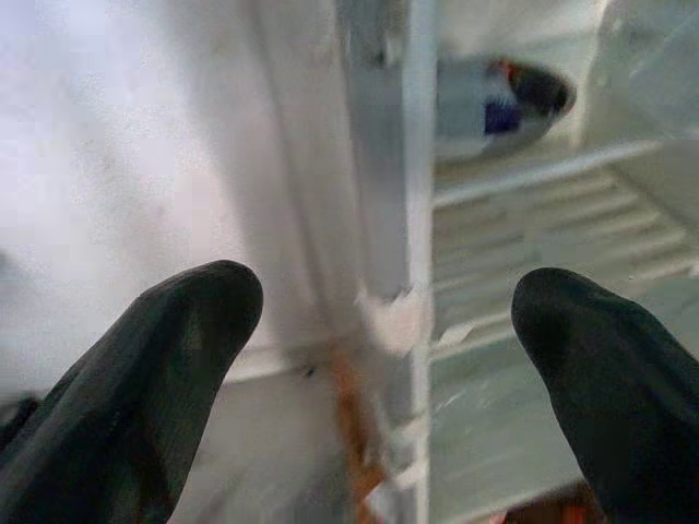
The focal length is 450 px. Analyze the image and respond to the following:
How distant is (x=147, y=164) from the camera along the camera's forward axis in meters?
0.603

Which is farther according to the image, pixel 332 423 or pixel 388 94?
pixel 332 423

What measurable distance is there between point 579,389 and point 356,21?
0.114m

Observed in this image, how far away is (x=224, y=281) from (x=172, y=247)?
0.663 meters

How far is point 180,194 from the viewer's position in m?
0.641

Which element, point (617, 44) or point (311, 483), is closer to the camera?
point (617, 44)

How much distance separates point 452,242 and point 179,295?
397 mm

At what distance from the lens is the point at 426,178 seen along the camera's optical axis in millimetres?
176

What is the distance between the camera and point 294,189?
2.216 ft

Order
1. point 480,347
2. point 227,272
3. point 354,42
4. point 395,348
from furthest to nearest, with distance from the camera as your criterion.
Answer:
point 480,347 → point 395,348 → point 354,42 → point 227,272

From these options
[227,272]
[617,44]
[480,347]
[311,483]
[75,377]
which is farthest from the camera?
[311,483]

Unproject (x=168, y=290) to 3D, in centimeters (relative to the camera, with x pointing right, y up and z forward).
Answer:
(-3.2, -0.5, 7.7)

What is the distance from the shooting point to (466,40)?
48.2cm

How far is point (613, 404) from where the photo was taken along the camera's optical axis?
6.9 cm

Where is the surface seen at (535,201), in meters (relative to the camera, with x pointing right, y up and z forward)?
(0.200, 0.066, 0.483)

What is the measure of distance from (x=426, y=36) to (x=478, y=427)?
0.507 m

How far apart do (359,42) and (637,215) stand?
434 millimetres

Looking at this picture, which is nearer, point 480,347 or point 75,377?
point 75,377

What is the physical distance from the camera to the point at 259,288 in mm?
102

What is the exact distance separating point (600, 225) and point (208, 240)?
543 mm

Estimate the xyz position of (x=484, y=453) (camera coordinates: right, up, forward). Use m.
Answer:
(0.158, -0.229, 0.529)

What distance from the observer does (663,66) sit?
461 millimetres

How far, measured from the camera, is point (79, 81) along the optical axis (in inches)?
20.60
